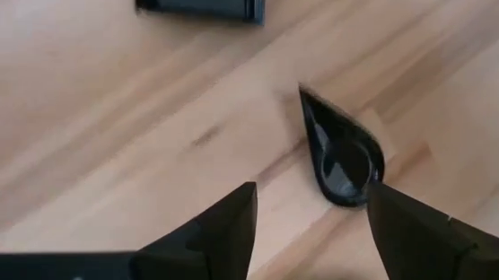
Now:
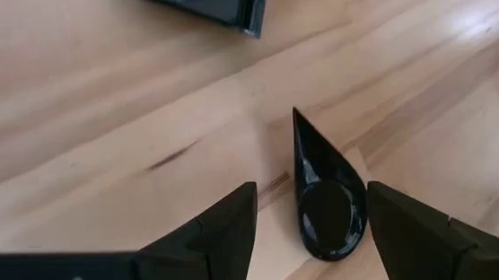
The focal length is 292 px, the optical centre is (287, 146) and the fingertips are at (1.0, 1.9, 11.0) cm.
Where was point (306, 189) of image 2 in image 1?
[321, 152]
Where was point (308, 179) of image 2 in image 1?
[323, 144]
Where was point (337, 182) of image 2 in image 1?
[351, 141]
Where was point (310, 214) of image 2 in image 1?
[327, 172]
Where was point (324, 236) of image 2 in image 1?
[343, 188]
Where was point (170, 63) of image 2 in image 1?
[193, 61]
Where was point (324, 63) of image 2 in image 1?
[333, 32]
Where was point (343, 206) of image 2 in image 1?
[358, 162]
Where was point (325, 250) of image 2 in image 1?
[345, 199]
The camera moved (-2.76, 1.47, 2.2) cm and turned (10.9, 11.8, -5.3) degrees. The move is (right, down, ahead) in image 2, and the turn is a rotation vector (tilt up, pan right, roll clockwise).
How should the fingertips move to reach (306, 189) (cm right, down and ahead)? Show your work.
In image 1: (321, 152)
Lens distortion: small
Corrected for the turn = (321, 152) rotated by (-10.9, -11.8, 5.3) degrees = (257, 209)
Shift in x = 257 - 306 = -49 px
Pixels from centre = 257 - 287 = -30 px
Depth = (focal length * move right - pixels from centre * move ahead) / shift = (292 * (-2.76) - (-30) * 2.2) / (-49) = (-805.92 - (-66)) / (-49) = -739.92 / (-49) = 15.1 cm
Right of the camera = (x - centre x) * depth / focal length = (306 - 287) * 15.1 / 292 = 1.0 cm
Down from the camera = (y - centre y) * depth / focal length = (189 - 146) * 15.1 / 292 = 2.2 cm
Offset = (right, down, depth) - fingertips = (1.0, 2.2, 15.1) - (1.0, 1.9, 11.0) = (0.0, 0.3, 4.1) cm
Between the fingers? no
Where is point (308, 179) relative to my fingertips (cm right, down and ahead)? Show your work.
In image 1: (323, 144)
Lens distortion: small
Corrected for the turn = (323, 144) rotated by (-10.9, -11.8, 5.3) degrees = (260, 201)
Shift in x = 260 - 308 = -48 px
Pixels from centre = 260 - 287 = -27 px
Depth = (focal length * move right - pixels from centre * move ahead) / shift = (292 * (-2.76) - (-27) * 2.2) / (-48) = (-805.92 - (-59.4)) / (-48) = -746.52 / (-48) = 15.6 cm
Right of the camera = (x - centre x) * depth / focal length = (308 - 287) * 15.6 / 292 = 1.1 cm
Down from the camera = (y - centre y) * depth / focal length = (179 - 146) * 15.6 / 292 = 1.8 cm
Offset = (right, down, depth) - fingertips = (1.1, 1.8, 15.6) - (1.0, 1.9, 11.0) = (0.1, -0.1, 4.6) cm
Between the fingers? no
